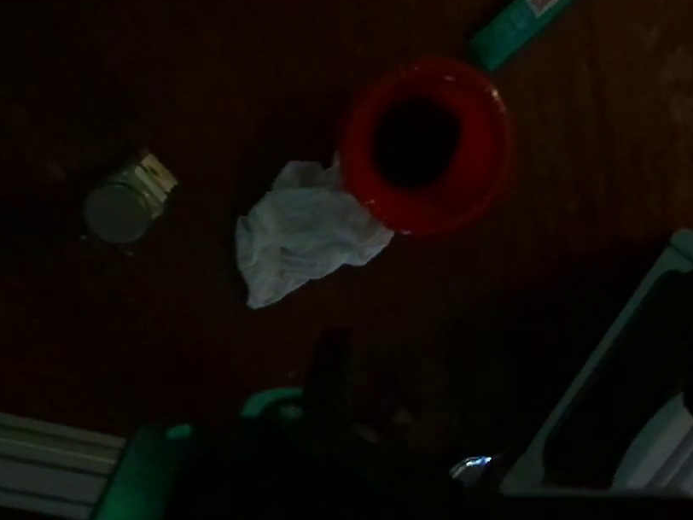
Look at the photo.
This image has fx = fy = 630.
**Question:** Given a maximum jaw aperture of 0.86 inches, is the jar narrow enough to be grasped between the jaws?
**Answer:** No.

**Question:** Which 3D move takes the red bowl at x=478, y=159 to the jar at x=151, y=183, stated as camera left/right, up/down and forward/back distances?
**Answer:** Left by 10 inches, down by 1 inch, back by 3 inches.

